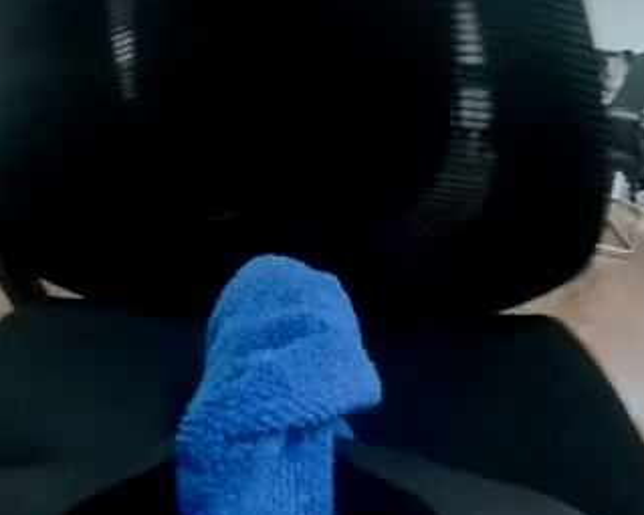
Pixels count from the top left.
The surface at (499,110) or the surface at (49,332), farther from camera? -> surface at (49,332)
Compare the surface at (283,495) with the surface at (439,170): which one is closer to the camera? -> surface at (283,495)
What depth does the camera see the surface at (322,471) at? (Unit: cm) Digits only. -> 6.9
Could you check which is nearer to the camera, the surface at (31,352) or the surface at (287,457)? -> surface at (287,457)
How far apart, point to point, are the surface at (31,352) and the surface at (439,170)? (Unit: cm) Digits only. -> 31.8
